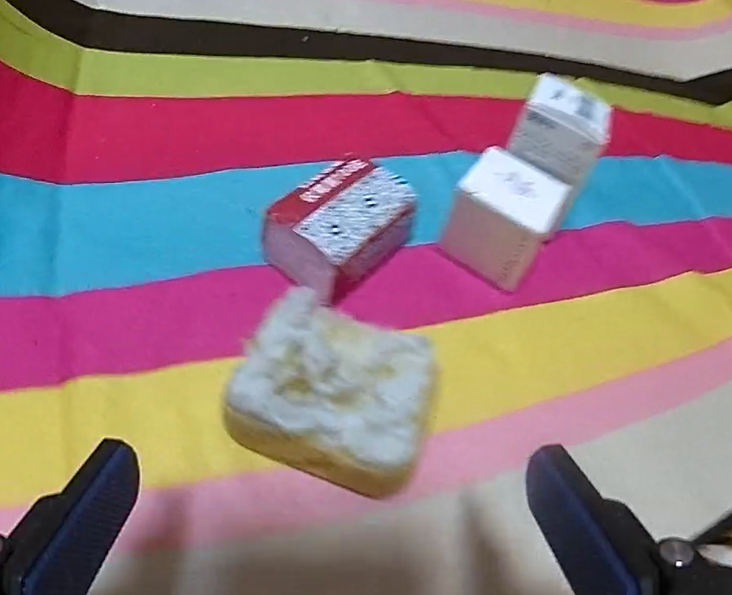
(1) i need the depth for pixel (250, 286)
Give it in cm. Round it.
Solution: 19 cm.
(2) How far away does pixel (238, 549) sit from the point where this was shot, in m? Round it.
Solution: 0.14 m.
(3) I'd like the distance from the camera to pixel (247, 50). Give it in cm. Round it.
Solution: 29 cm.
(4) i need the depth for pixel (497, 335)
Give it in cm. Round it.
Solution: 20 cm.
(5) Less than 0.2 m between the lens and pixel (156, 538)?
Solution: Yes.
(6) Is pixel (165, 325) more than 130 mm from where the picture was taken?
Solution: Yes.
